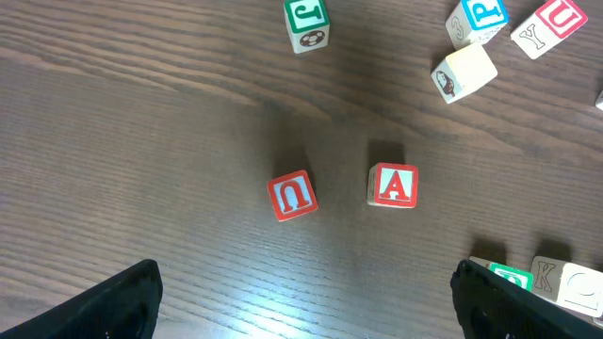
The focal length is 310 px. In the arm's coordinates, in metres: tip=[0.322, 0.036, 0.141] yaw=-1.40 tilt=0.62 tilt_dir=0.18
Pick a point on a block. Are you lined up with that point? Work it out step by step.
Block: pixel (289, 187)
Spot straight below the gripper: (303, 243)
Offset right in the picture ≈ -0.009 m
Offset up in the picture ≈ 0.041 m
Picture right, in the arm's axes = (cos(yaw), sin(yaw)) = (cos(-1.40), sin(-1.40)) = (0.170, -0.985)
Picture up, in the arm's axes = (-sin(yaw), cos(yaw)) = (0.985, 0.170)
Move = offset right × picture right + offset up × picture up = -0.009 × (0.170, -0.985) + 0.041 × (0.985, 0.170) = (0.039, 0.016) m
New position = tip + move = (0.322, 0.036) + (0.039, 0.016) = (0.361, 0.052) m
Length of the move = √(0.039² + 0.016²) = 0.042 m
Lined up (within 0.02 m)? 0.042 ≥ 0.02, so no
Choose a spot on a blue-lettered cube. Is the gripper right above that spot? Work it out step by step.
Blue-lettered cube: pixel (478, 18)
Spot straight below the gripper: (303, 243)
Offset right in the picture ≈ 0.133 m
Offset up in the picture ≈ 0.172 m
Picture right, in the arm's axes = (cos(yaw), sin(yaw)) = (cos(-1.40), sin(-1.40)) = (0.170, -0.985)
Picture up, in the arm's axes = (-sin(yaw), cos(yaw)) = (0.985, 0.170)
Move = offset right × picture right + offset up × picture up = 0.133 × (0.170, -0.985) + 0.172 × (0.985, 0.170) = (0.192, -0.102) m
New position = tip + move = (0.322, 0.036) + (0.192, -0.102) = (0.514, -0.066) m
Length of the move = √(0.192² + (-0.102)²) = 0.217 m
Lined up (within 0.02 m)? 0.217 ≥ 0.02, so no
